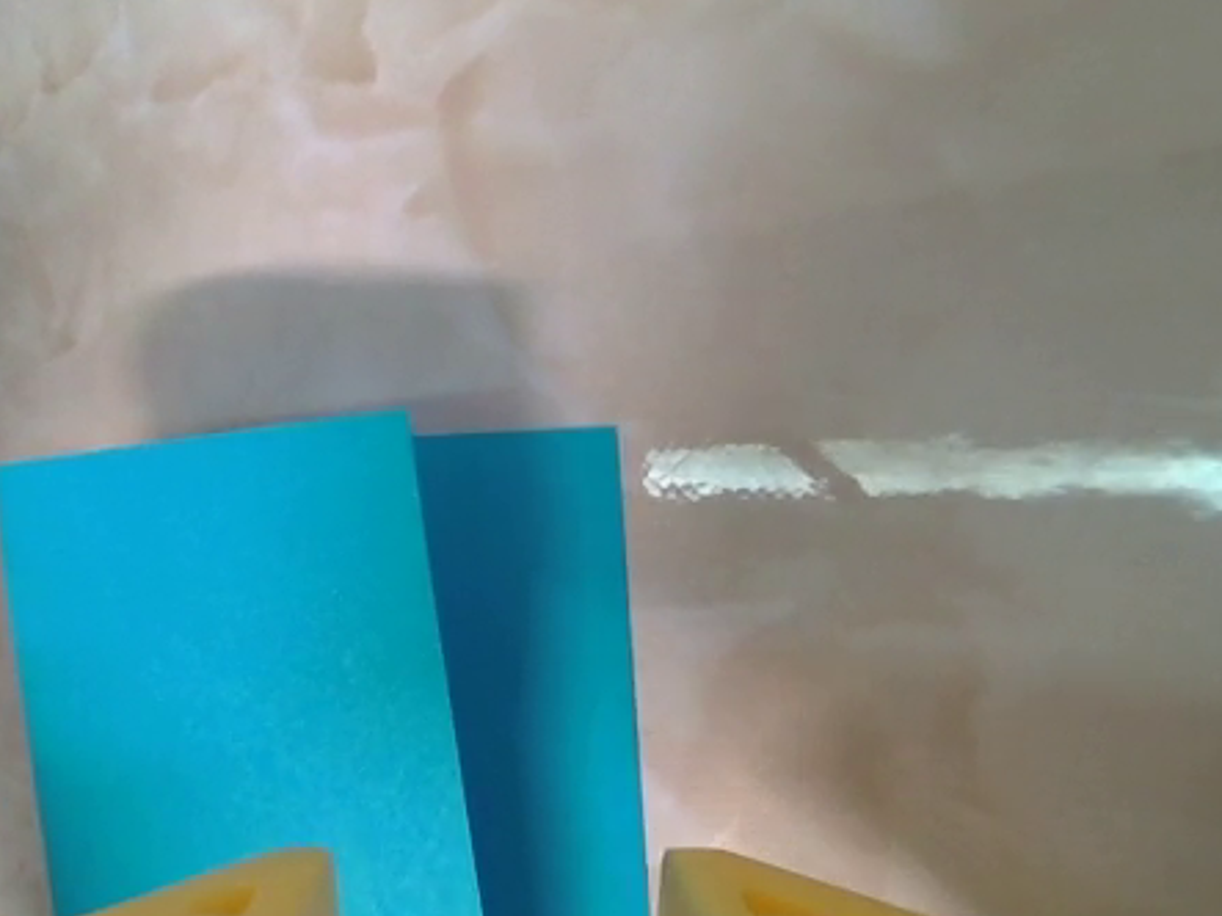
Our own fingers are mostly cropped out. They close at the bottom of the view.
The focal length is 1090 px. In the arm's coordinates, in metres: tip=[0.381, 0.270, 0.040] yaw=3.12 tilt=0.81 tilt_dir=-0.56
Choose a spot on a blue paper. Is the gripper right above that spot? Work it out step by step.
Blue paper: pixel (528, 503)
Spot straight below the gripper: (684, 807)
Offset right in the picture: about -0.021 m
Offset up in the picture: about 0.032 m
Picture right, in the arm's axes = (cos(yaw), sin(yaw)) = (cos(3.12), sin(3.12)) = (-1.000, 0.022)
Picture up, in the arm's axes = (-sin(yaw), cos(yaw)) = (-0.022, -1.000)
Move = offset right * picture right + offset up * picture up = -0.021 * (-1.000, 0.022) + 0.032 * (-0.022, -1.000) = (0.020, -0.032) m
New position = tip + move = (0.381, 0.270) + (0.020, -0.032) = (0.401, 0.238) m
Length of the move = sqrt(0.020^2 + (-0.032)^2) = 0.038 m
Lined up (within 0.02 m)? 0.038 >= 0.02, so no
